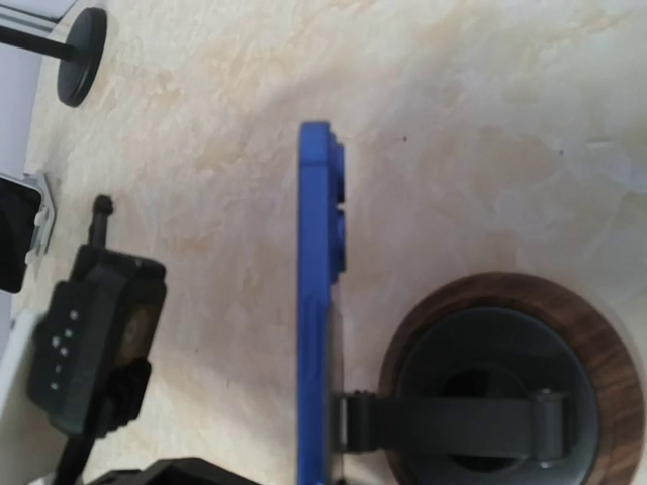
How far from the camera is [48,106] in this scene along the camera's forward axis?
62.8 cm

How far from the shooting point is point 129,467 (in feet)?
1.153

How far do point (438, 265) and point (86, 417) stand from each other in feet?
0.420

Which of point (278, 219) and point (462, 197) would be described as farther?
point (278, 219)

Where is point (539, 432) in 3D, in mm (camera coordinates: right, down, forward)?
(59, 51, 126)

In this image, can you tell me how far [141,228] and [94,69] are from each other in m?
0.228

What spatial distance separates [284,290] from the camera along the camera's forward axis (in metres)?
0.247

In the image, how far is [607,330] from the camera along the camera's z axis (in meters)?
0.136

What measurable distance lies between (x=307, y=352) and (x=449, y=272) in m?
0.089

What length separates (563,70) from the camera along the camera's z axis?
0.519 ft

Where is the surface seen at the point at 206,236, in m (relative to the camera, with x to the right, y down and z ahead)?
(-0.066, -0.003, 0.301)

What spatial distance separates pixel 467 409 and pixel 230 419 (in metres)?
0.168

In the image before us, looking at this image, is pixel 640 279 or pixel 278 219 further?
pixel 278 219

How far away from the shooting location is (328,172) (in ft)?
0.392

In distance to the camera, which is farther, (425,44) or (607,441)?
(425,44)

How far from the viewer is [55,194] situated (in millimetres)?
547

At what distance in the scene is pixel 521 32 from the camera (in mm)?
170
